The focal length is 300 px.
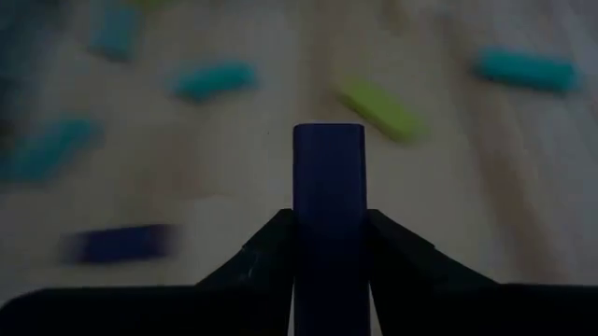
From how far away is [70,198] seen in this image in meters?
0.272

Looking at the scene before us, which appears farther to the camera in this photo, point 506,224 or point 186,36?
point 186,36

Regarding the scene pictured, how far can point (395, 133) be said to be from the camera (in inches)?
10.01

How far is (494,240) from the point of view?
218 mm

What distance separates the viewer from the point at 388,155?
254mm

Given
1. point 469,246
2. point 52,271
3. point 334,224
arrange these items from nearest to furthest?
1. point 334,224
2. point 469,246
3. point 52,271

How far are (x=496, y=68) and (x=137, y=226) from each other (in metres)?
0.338

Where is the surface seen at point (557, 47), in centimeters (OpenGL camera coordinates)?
(23.7, 11.3, -27.9)

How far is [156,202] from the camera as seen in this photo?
26.0 cm

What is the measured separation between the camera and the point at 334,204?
3.55 inches

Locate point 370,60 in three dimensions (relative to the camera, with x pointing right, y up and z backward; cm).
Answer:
(6.8, 10.7, -29.7)

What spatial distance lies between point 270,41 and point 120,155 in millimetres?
189

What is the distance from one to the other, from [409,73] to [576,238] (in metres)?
0.183

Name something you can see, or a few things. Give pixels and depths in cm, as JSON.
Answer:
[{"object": "dark purple rectangular block", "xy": [329, 201], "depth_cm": 9.0}]

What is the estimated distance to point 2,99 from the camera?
323 millimetres

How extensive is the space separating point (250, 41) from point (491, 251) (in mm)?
295

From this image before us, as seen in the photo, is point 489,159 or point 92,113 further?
point 92,113

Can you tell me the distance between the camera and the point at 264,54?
0.316 metres
